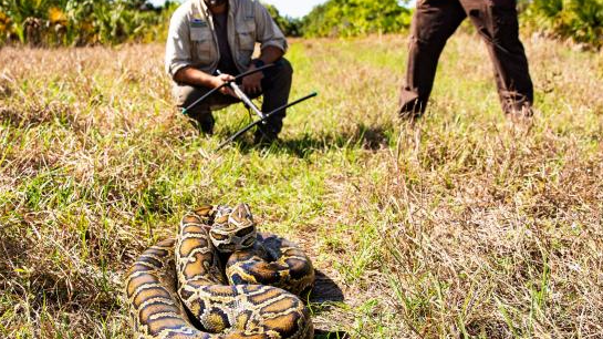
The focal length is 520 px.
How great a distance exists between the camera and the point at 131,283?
9.76 feet

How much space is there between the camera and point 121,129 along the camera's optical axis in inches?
194

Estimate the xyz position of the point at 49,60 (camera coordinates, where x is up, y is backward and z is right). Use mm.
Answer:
(1771, -8009, -4106)

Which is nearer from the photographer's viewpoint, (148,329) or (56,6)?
(148,329)

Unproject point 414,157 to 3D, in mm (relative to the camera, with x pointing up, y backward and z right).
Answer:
(102, -4386, 914)

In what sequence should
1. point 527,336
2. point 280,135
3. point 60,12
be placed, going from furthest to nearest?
point 60,12, point 280,135, point 527,336

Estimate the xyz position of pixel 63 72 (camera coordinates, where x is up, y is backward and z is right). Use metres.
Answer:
(1.36, -6.96, -3.35)

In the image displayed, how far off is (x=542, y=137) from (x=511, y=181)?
838 mm

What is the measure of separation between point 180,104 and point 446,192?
3339 millimetres

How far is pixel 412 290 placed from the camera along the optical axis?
273 centimetres

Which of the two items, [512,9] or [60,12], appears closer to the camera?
[512,9]

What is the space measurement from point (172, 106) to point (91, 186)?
2.26 metres

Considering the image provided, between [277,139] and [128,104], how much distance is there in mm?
1736

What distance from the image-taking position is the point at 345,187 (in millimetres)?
4449

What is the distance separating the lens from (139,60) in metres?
9.21

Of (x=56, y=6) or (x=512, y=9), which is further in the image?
(x=56, y=6)

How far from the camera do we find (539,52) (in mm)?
11702

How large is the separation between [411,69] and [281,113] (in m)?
1.56

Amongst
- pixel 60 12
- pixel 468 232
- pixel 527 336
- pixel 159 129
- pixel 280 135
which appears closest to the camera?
pixel 527 336

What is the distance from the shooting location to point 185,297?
3017 mm

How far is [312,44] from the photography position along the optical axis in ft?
76.4

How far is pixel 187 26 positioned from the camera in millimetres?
5926

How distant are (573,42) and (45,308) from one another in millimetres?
15194
